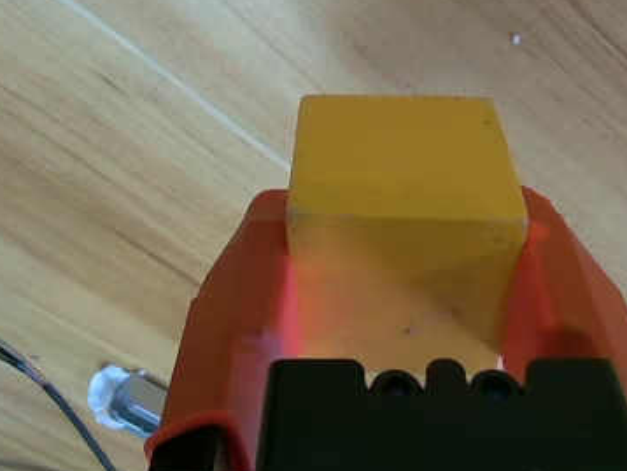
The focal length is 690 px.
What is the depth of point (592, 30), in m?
0.198
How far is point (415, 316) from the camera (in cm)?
13.4
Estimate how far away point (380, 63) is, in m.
0.204
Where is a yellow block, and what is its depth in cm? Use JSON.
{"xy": [405, 210], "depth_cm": 11.9}
